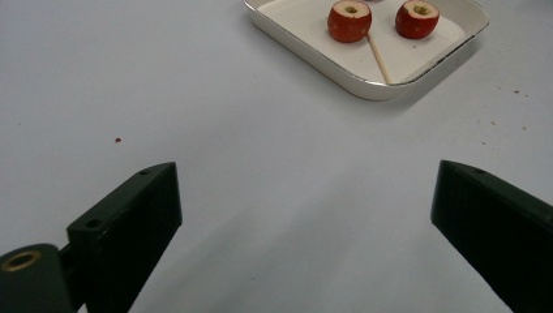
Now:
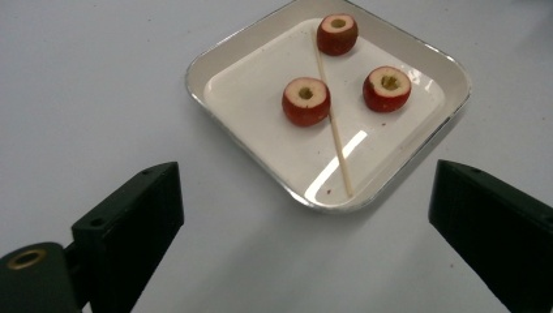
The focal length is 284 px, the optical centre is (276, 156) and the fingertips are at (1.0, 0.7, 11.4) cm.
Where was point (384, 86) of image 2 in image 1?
[416, 12]
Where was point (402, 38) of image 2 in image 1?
out of view
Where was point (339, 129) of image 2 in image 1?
[377, 47]
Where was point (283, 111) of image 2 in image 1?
[330, 28]
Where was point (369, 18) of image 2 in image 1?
out of view
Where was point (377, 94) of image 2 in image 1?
[411, 16]
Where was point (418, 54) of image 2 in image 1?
out of view
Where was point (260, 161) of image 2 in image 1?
[311, 56]
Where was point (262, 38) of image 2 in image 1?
out of view
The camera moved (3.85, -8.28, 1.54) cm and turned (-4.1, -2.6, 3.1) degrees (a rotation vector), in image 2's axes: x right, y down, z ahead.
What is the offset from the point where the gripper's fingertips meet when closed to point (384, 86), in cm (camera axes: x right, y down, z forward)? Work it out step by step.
Match in image 1: (416, 12)
Lens distortion: small
Without the rotation = (416, 12) rotated by (4.1, 2.6, -3.1) degrees = (430, -27)
Disparity in y = -27 − 86 = -113 px
Pixels from centre = -27 − 156 = -183 px
Depth = (focal length × move down − pixels from centre × move ahead) / disparity = (284 × (-8.28) − (-183) × 1.54) / (-113) = (-2351.52 − (-281.82)) / (-113) = -2069.7 / (-113) = 18.3 cm
Right of the camera = (x − centre x) × depth / focal length = (384 − 276) × 18.3 / 284 = 7.0 cm
Down from the camera = (y − centre y) × depth / focal length = (86 − 156) × 18.3 / 284 = -4.5 cm
Offset = (right, down, depth) − fingertips = (7.0, -4.5, 18.3) − (1.0, 0.7, 11.4) = (6.0, -5.2, 6.9) cm
Between the fingers? no
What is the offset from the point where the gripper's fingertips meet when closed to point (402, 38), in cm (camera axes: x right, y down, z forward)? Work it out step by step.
Match in image 1: out of view, so can't triangulate
Depth ≈ 21.0 cm
Right of the camera = (x − centre x) × depth / focal length = (402 − 276) × 21.0 / 284 = 9.3 cm
Down from the camera = (y − centre y) × depth / focal length = (38 − 156) × 21.0 / 284 = -8.7 cm
Offset = (right, down, depth) − fingertips = (9.3, -8.7, 21.0) − (1.0, 0.7, 11.4) = (8.3, -9.4, 9.6) cm
Between the fingers? no
